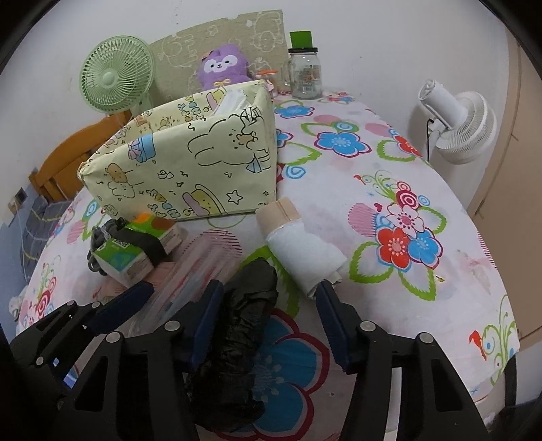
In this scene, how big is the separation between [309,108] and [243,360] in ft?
1.462

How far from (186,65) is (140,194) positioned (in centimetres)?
55.9

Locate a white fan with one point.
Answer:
[457,121]

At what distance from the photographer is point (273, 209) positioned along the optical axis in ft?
0.559

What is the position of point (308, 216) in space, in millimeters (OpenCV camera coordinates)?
(34, -14, 183)

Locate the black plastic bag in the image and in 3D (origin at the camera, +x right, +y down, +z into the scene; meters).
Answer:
[242, 325], at (-0.014, 0.048, 0.099)

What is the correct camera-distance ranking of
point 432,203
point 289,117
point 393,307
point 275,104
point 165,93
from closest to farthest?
1. point 393,307
2. point 432,203
3. point 289,117
4. point 275,104
5. point 165,93

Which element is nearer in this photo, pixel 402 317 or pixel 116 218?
pixel 402 317

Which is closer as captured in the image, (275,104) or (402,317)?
(402,317)

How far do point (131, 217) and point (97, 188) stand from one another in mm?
52

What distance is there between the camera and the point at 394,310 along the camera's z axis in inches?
4.63

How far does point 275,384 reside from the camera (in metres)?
0.101

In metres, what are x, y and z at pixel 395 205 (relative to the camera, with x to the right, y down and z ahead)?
(0.124, -0.027, 0.177)

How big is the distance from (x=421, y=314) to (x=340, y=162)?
188 millimetres

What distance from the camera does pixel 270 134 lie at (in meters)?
0.168

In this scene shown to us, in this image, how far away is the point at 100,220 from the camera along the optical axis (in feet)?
0.792

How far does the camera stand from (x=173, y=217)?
0.635 feet

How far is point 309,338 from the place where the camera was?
118 millimetres

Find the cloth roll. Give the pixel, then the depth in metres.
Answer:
(297,244), 0.144 metres

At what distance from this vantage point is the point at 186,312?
83 millimetres
